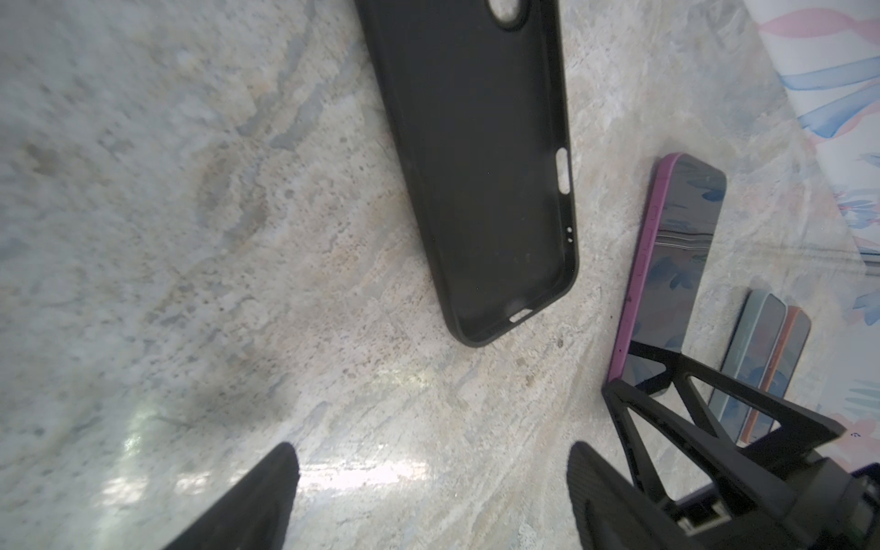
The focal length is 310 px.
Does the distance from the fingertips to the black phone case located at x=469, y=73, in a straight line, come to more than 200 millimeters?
no
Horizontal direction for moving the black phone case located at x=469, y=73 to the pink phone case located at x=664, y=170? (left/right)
right
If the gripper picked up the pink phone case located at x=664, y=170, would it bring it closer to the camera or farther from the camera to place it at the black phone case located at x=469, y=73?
closer
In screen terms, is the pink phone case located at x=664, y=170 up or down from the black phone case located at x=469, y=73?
down
